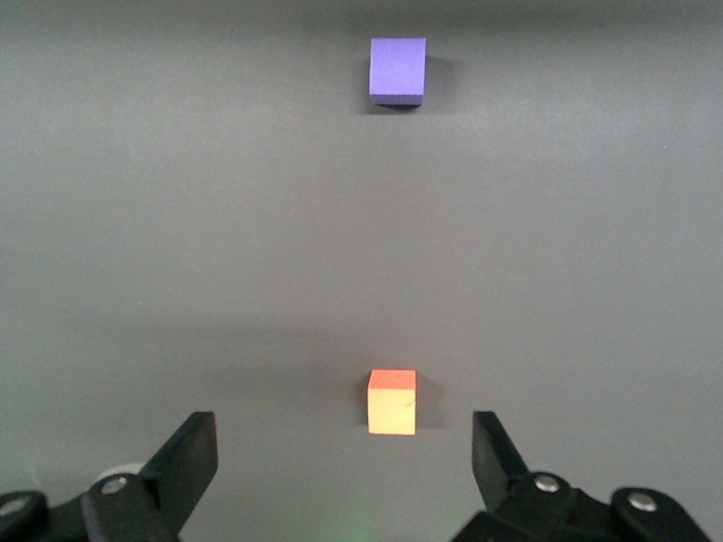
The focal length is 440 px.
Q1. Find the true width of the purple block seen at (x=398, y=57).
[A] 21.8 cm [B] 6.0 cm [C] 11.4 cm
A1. B

